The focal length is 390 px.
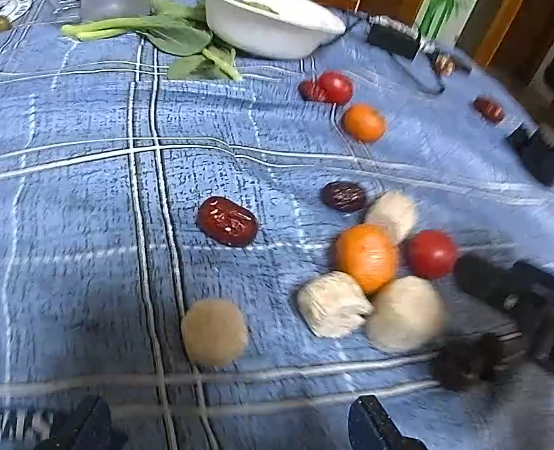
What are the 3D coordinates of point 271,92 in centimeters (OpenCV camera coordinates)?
(-0.2, -11.1, 30.7)

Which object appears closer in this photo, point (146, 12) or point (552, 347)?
point (552, 347)

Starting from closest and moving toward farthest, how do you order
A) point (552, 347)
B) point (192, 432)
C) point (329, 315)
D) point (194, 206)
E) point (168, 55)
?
point (552, 347) → point (192, 432) → point (329, 315) → point (194, 206) → point (168, 55)

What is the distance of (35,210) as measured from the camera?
0.18m

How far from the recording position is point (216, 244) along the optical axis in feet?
0.65

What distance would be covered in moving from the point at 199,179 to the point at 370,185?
4.66 inches

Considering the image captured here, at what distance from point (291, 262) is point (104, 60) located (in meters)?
0.25

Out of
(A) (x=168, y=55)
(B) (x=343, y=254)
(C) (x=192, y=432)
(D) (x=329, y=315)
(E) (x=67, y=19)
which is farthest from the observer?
(E) (x=67, y=19)

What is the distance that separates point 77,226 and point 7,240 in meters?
0.04

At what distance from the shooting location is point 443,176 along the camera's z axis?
309 mm

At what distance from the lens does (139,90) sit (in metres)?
0.26

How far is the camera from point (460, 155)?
0.34m

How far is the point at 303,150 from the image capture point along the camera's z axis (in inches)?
10.66

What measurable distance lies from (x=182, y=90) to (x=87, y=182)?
0.10 metres

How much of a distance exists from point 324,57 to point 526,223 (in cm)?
26.5

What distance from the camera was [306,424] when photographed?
0.15 meters

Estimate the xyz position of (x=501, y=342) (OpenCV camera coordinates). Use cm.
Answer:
(13.4, 6.1, 19.1)

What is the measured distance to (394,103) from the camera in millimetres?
369

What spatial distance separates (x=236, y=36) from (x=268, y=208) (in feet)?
0.67

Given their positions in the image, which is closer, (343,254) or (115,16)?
(343,254)

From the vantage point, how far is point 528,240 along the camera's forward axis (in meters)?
0.30

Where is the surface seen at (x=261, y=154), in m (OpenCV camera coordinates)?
(-0.010, -0.047, 0.255)

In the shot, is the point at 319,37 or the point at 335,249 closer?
the point at 335,249
